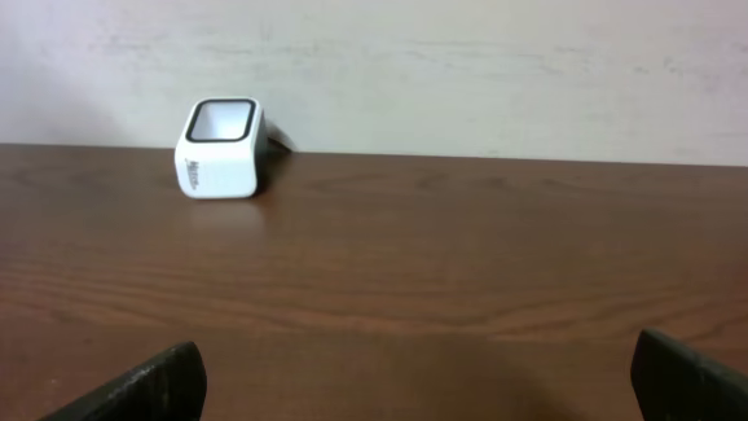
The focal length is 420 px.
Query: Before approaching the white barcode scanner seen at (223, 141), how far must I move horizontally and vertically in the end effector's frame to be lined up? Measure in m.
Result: left: 0.213 m; down: 0.040 m
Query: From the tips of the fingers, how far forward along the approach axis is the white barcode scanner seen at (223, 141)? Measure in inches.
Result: 15.4 in
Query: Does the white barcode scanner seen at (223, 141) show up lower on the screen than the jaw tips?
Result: no
